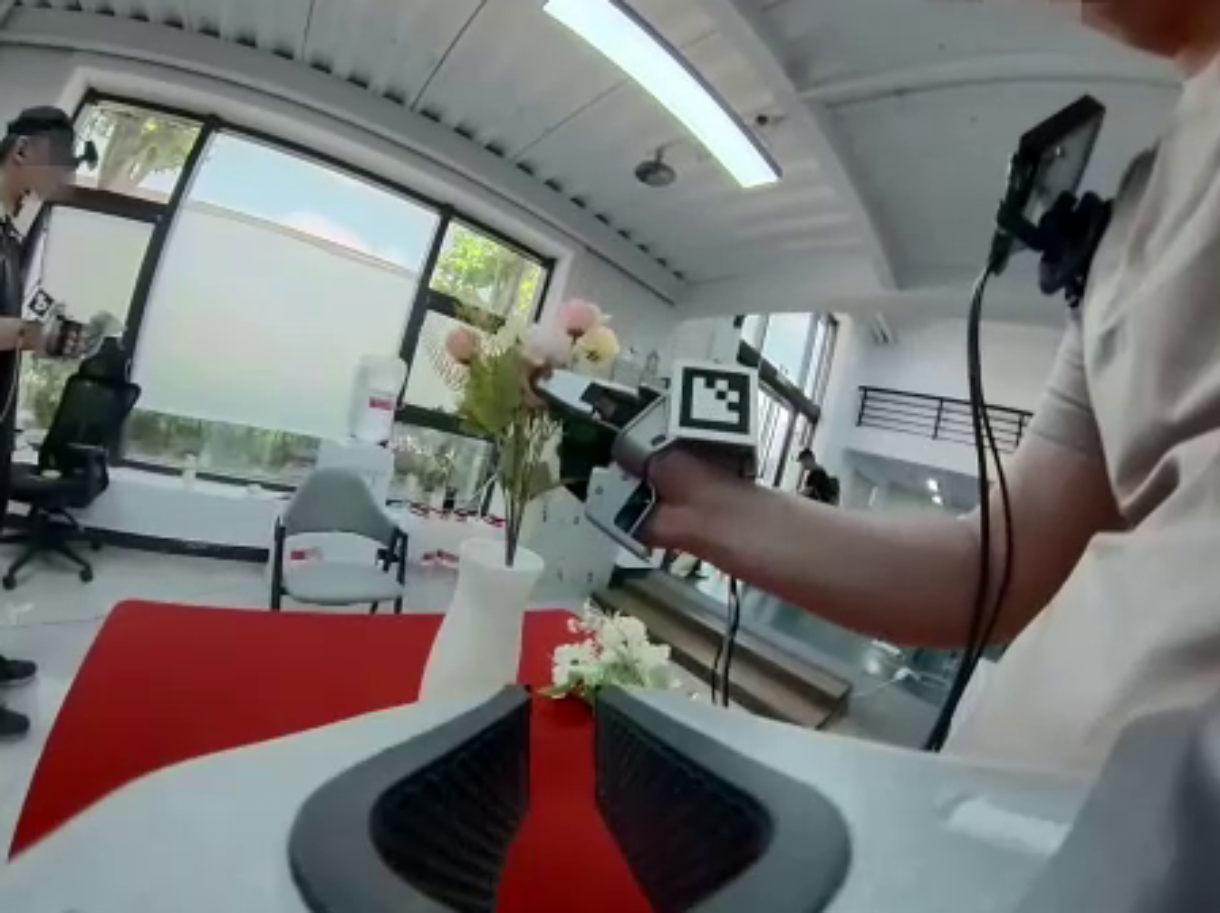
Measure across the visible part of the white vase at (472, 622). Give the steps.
Physical size ≈ 6.8 cm
Opposite edges: (446, 615), (520, 636)
Apparent size = √((520 - 446)² + (636 - 615)²) = 77 px
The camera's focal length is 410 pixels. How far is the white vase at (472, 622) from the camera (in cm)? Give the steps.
Distance = focal length × physical size / apparent size = 410 × 6.8 / 77 = 36.2 cm
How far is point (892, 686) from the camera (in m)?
2.211
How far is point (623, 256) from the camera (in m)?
3.074
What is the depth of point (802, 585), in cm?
27.2
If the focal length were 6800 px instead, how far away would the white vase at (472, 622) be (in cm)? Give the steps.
Distance = focal length × physical size / apparent size = 6800 × 6.8 / 77 = 600.5 cm
